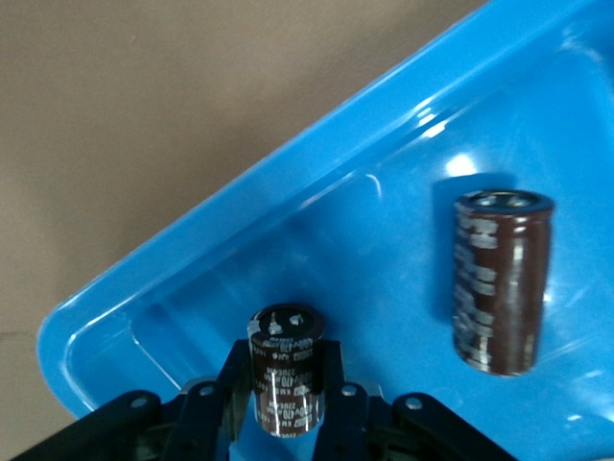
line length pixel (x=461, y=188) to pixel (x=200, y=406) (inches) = 4.5
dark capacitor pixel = (x=286, y=370)
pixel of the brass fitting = Not in view
